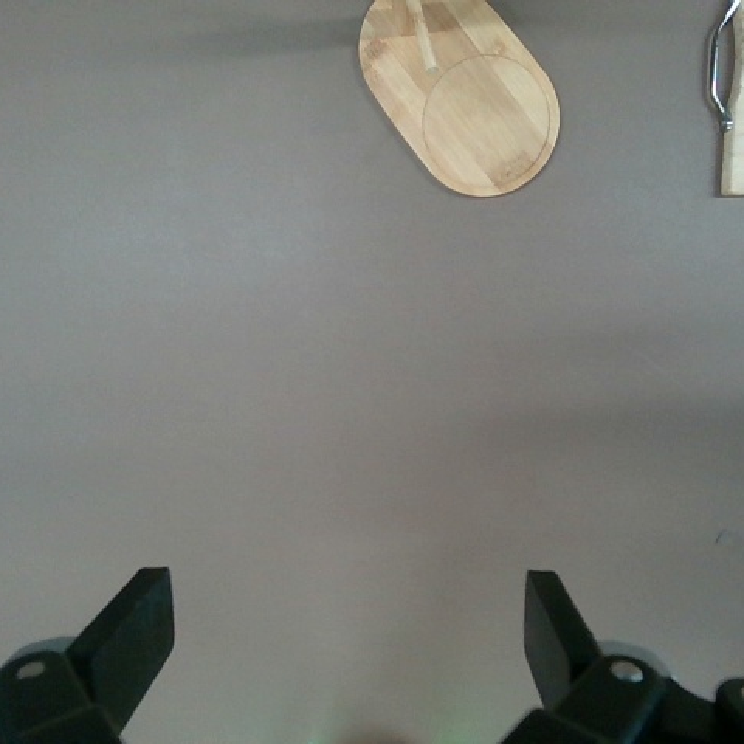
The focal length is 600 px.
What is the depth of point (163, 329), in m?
0.63
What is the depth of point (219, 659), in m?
0.69
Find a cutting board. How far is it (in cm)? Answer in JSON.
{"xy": [476, 109], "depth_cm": 56.8}
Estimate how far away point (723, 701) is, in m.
0.10
